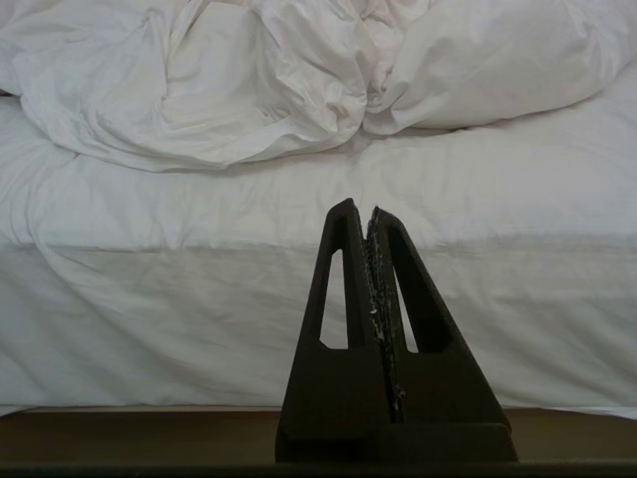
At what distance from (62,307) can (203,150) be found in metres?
0.208

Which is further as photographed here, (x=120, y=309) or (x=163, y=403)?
(x=163, y=403)

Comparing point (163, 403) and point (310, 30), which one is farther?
point (163, 403)

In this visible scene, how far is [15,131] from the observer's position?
50.4 cm

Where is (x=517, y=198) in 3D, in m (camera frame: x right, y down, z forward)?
(0.182, -0.036, 0.385)

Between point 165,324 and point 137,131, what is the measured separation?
19.3 centimetres

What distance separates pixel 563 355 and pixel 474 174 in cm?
20.2

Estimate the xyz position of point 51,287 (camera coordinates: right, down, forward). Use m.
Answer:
(-0.254, 0.046, 0.416)

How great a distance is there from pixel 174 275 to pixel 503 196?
0.312 meters

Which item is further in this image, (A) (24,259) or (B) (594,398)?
(B) (594,398)

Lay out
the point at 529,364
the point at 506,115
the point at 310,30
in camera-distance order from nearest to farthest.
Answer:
1. the point at 310,30
2. the point at 529,364
3. the point at 506,115

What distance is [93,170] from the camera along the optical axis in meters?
0.437

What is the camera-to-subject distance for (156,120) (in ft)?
1.443

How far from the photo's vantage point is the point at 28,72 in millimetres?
554

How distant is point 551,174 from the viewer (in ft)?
1.331

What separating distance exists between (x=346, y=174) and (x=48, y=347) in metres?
0.353

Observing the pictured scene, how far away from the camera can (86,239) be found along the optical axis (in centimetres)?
39.9

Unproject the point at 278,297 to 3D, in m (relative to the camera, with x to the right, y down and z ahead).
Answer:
(-0.038, 0.055, 0.403)

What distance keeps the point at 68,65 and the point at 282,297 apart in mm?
436

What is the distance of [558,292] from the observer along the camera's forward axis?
382 mm

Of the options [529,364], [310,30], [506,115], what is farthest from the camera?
[506,115]

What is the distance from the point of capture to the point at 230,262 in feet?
1.285

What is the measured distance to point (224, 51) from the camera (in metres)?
0.508
